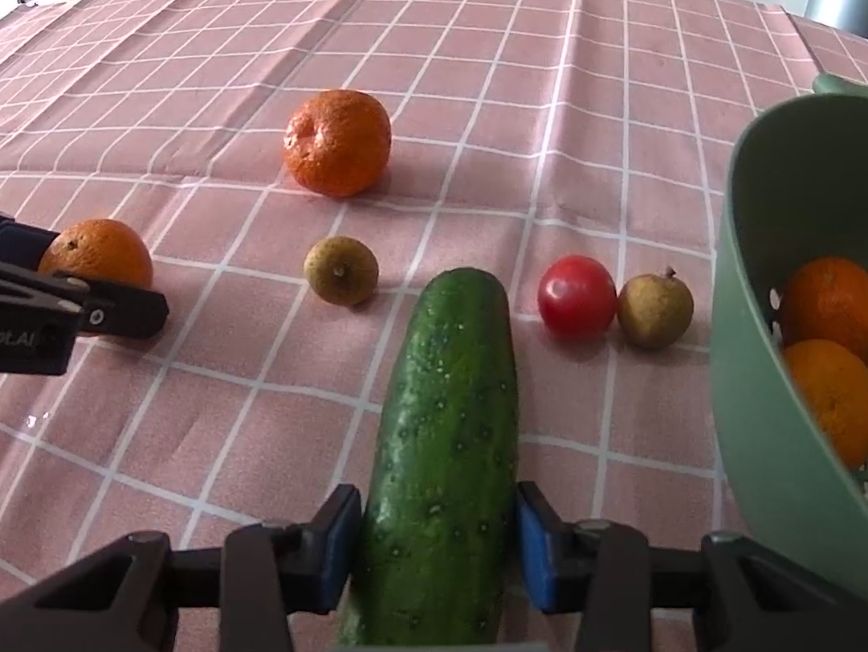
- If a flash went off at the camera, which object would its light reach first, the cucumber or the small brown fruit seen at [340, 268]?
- the cucumber
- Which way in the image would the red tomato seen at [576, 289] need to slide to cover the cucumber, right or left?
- left
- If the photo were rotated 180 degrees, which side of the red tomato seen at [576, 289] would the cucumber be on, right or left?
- right
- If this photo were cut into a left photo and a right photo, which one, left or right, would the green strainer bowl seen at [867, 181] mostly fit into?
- right
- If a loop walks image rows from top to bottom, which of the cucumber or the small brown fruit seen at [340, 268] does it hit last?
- the cucumber
